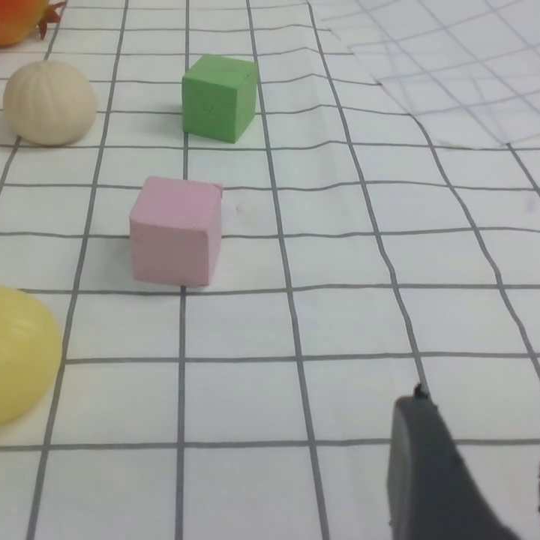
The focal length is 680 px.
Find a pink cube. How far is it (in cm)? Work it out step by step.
Location: (177, 208)
Opposite edges: (170, 284), (180, 179)
Apparent span = √((180 − 170)² + (284 − 179)²) = 105 px
Real span ≈ 4.8 cm
Distance = focal length × real span ÷ apparent span = 680 × 4.8 ÷ 105 = 31.1 cm
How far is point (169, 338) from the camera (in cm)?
28.5
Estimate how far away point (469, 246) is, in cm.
33.2
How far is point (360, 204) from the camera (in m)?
0.356
